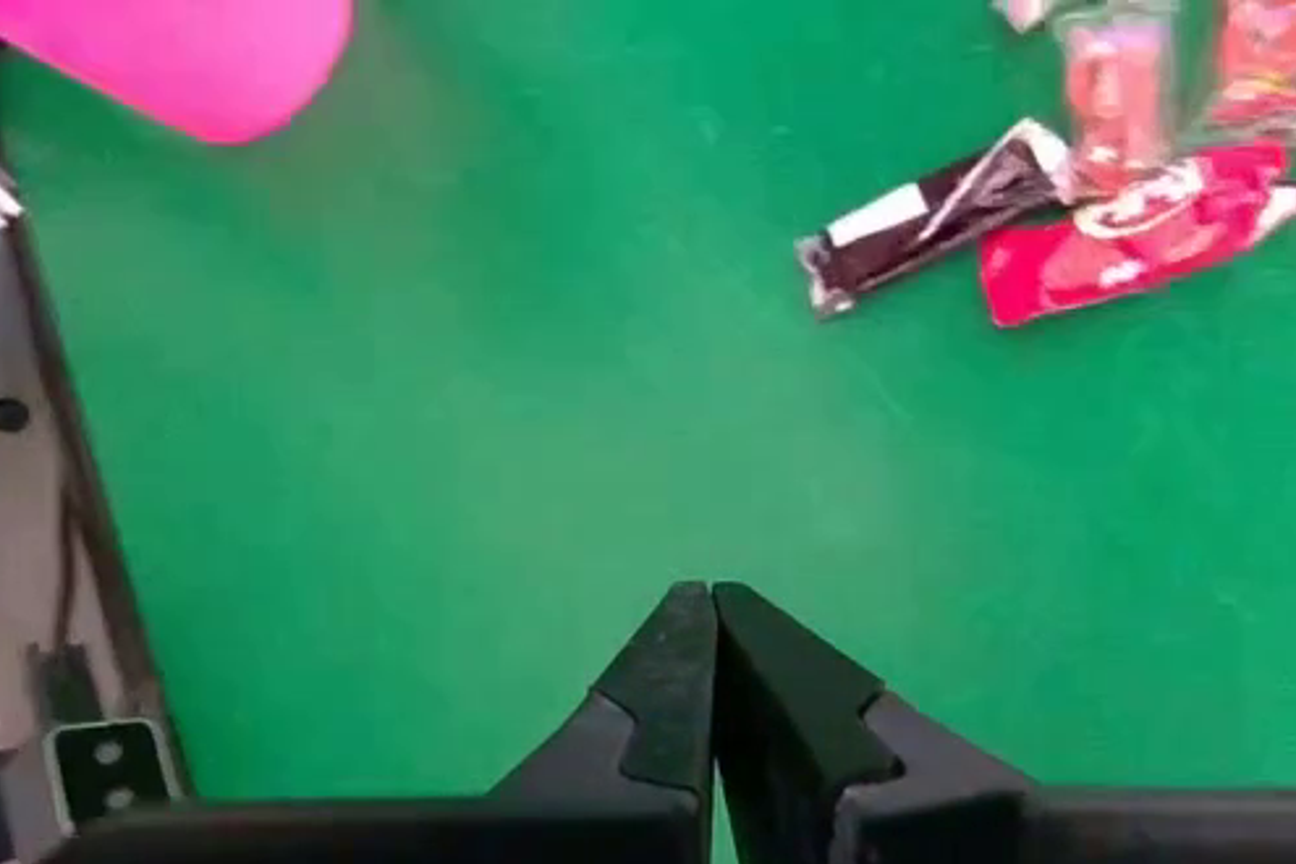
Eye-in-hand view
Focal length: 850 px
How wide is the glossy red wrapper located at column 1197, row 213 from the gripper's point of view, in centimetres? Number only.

2.8

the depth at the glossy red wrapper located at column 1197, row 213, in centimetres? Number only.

23.1

